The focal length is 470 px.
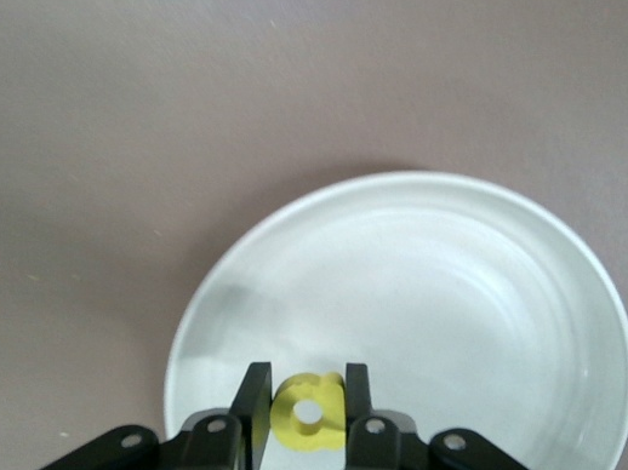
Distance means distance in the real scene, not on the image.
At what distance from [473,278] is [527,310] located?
0.030m

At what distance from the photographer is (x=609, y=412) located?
0.200 meters

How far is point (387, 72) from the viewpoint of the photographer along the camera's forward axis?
7.53 inches

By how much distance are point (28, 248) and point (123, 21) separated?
103mm

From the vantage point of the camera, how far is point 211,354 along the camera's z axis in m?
0.201

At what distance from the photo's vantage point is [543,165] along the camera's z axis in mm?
199

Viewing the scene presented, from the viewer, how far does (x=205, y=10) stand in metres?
0.186

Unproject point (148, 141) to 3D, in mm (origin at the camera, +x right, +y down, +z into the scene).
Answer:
(-68, -39, 196)

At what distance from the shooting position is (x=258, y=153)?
197 mm

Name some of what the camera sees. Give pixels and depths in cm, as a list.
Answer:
- beige plate [458,294]: 20.4 cm

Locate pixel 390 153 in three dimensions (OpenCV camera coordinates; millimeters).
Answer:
(33, -35, 198)

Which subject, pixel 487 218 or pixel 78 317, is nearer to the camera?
pixel 487 218

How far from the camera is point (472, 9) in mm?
187

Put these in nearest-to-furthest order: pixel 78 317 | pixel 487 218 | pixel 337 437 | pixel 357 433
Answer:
pixel 357 433 < pixel 337 437 < pixel 487 218 < pixel 78 317

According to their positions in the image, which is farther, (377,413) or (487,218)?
(487,218)

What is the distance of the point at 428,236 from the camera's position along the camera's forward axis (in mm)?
197

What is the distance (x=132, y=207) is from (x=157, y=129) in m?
0.035

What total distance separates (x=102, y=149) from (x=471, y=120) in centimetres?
15.4
